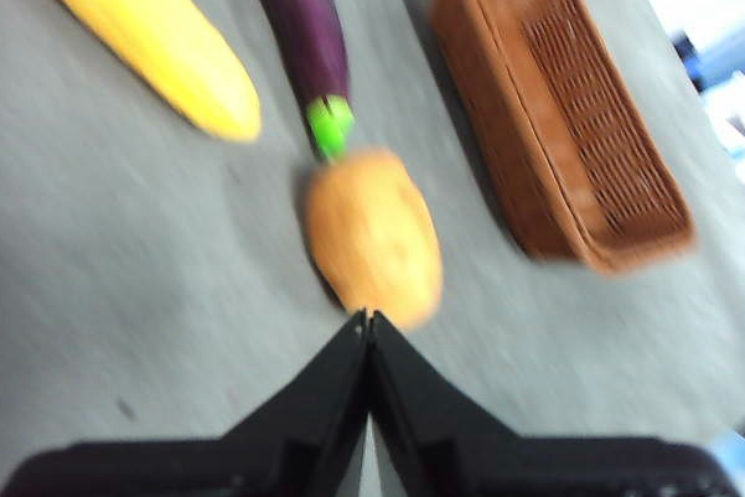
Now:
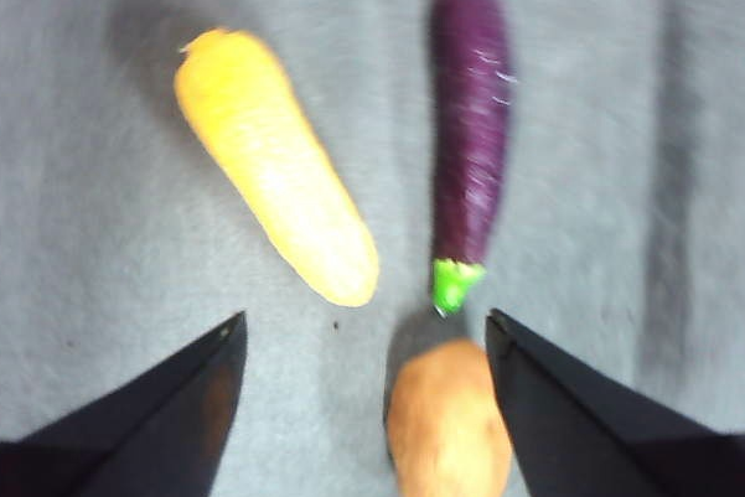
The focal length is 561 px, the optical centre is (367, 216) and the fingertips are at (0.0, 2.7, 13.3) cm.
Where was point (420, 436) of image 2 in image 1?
[347, 221]
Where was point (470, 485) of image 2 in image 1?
[406, 238]
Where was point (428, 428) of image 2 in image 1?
[351, 209]
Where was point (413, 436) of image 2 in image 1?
[340, 228]
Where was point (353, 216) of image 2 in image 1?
[228, 50]
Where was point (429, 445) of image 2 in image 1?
[358, 220]
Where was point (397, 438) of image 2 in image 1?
[326, 249]
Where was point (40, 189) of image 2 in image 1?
out of view
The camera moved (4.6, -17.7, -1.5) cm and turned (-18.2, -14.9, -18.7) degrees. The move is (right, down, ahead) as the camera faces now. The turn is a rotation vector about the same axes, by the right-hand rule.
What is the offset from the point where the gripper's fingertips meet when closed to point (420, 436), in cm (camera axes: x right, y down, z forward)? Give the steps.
In image 1: (347, 221)
Lens distortion: small
Corrected for the turn = (347, 221) rotated by (18.2, 14.9, 18.7) degrees = (527, 55)
Parallax in y = 55 - 436 = -381 px
Pixels from centre = 55 - 216 = -161 px
Depth = (focal length × move down - pixels from centre × move ahead) / parallax = (561 × (-17.7) - (-161) × (-1.5)) / (-381) = (-9929.7 - 241.5) / (-381) = -10171.2 / (-381) = 26.7 cm
Right of the camera = (x - centre x) × depth / focal length = (420 - 367) × 26.7 / 561 = 2.5 cm
Down from the camera = (y - centre y) × depth / focal length = (436 - 216) × 26.7 / 561 = 10.5 cm
From the fingertips = (right, down, depth) - fingertips = (2.5, 10.5, 26.7) - (0.0, 2.7, 13.3) = (2.5, 7.8, 13.4) cm
Would the fingertips close on that exact spot? no
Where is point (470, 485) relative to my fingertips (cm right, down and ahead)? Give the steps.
In image 1: (406, 238)
Lens distortion: small
Corrected for the turn = (406, 238) rotated by (18.2, 14.9, 18.7) degrees = (582, 92)
Parallax in y = 92 - 485 = -393 px
Pixels from centre = 92 - 216 = -124 px
Depth = (focal length × move down - pixels from centre × move ahead) / parallax = (561 × (-17.7) - (-124) × (-1.5)) / (-393) = (-9929.7 - 186) / (-393) = -10115.7 / (-393) = 25.7 cm
Right of the camera = (x - centre x) × depth / focal length = (470 - 367) × 25.7 / 561 = 4.7 cm
Down from the camera = (y - centre y) × depth / focal length = (485 - 216) × 25.7 / 561 = 12.3 cm
From the fingertips = (right, down, depth) - fingertips = (4.7, 12.3, 25.7) - (0.0, 2.7, 13.3) = (4.7, 9.6, 12.4) cm
Would the fingertips close on that exact spot? no
